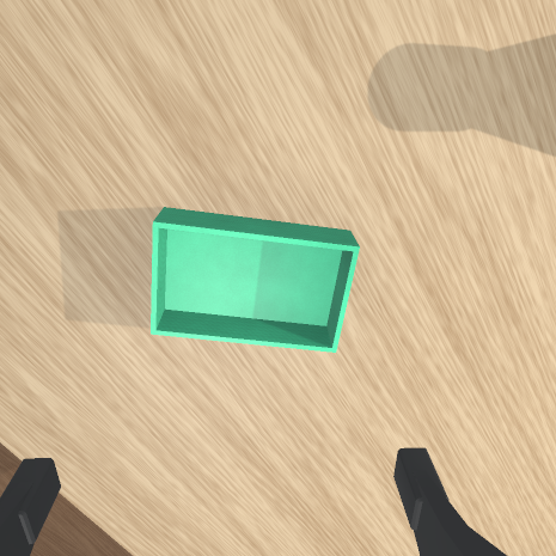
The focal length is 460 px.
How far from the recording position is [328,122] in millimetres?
244

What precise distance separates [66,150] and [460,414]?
30.6cm

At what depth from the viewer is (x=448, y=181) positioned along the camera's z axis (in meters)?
0.259

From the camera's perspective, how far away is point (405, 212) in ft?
0.870

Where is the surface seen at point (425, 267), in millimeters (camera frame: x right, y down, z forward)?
(90, -6, 279)

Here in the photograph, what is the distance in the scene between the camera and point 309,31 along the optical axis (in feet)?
0.747

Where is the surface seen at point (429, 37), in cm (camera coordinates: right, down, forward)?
(7.5, -11.8, 23.0)

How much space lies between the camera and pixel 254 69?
0.234 m

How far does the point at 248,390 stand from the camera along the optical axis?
12.27 inches

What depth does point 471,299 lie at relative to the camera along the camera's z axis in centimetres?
28.9

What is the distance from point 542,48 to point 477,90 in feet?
0.115

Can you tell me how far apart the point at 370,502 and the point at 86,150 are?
324mm

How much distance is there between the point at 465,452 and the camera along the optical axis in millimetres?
341

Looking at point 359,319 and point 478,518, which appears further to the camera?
point 478,518

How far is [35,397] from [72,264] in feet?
0.346
